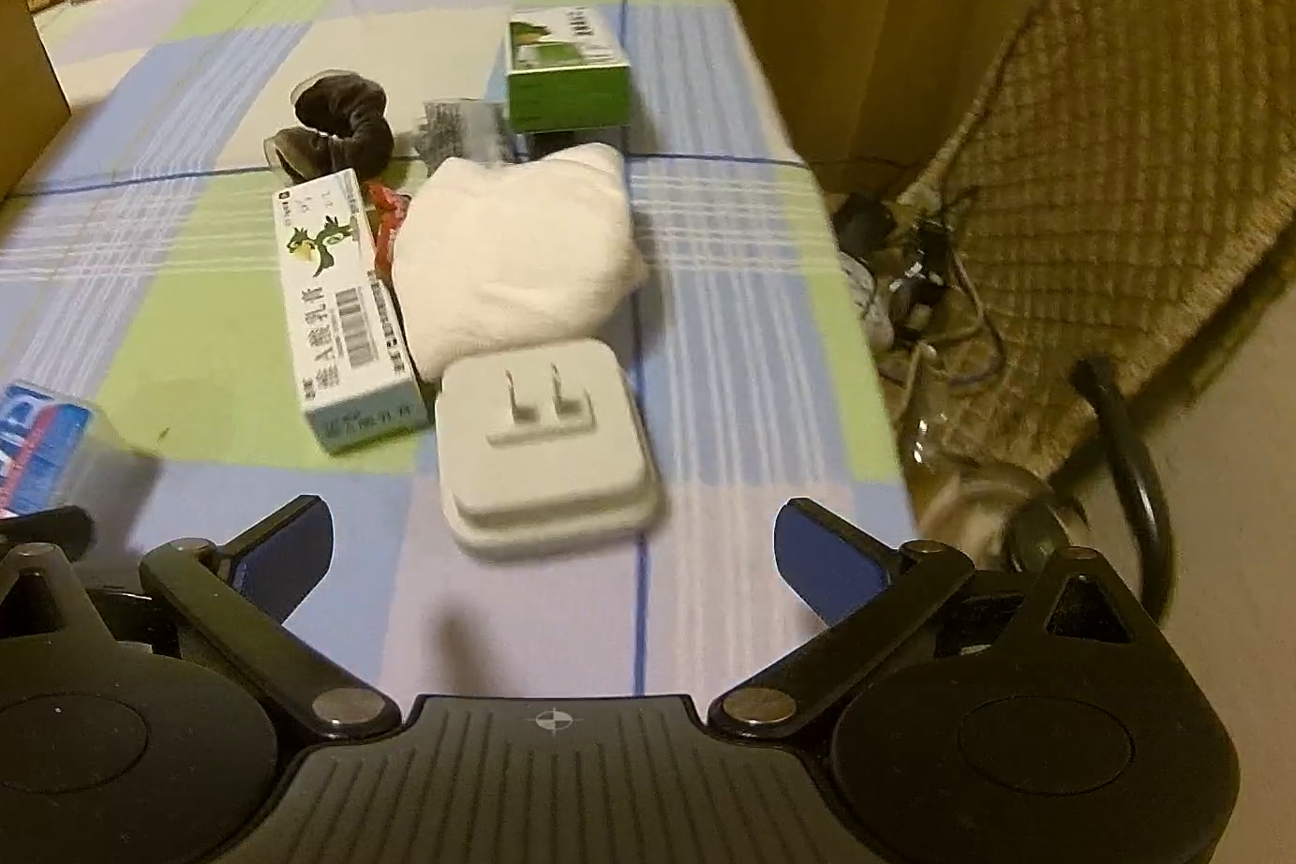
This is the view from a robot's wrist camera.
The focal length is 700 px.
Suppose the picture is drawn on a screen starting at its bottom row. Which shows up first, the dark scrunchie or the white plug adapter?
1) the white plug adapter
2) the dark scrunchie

1

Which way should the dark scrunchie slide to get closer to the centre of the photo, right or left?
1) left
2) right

2

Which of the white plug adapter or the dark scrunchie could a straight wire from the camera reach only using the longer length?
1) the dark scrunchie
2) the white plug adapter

1

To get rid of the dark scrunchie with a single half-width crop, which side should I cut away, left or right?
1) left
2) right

1

